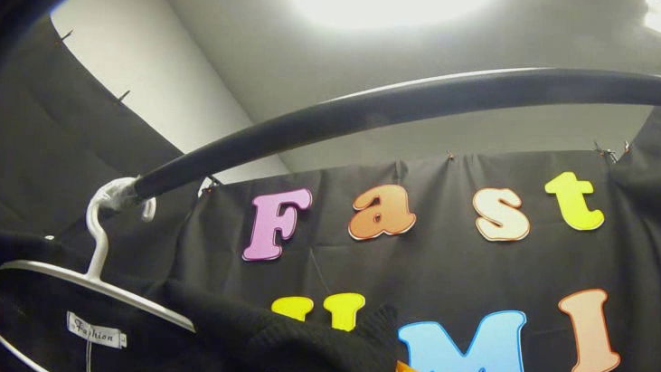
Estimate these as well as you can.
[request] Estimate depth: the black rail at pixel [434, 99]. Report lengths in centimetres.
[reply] Maybe 10.3 cm.
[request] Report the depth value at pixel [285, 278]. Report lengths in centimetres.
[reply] Approximately 87.2 cm.
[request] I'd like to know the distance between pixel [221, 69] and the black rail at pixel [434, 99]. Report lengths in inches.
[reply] Straight line: 107.8 in.
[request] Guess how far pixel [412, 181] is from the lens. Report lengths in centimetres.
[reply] Approximately 102.0 cm.
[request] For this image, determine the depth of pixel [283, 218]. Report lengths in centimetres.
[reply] About 106.5 cm from the camera.
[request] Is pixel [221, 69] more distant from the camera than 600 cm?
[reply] No
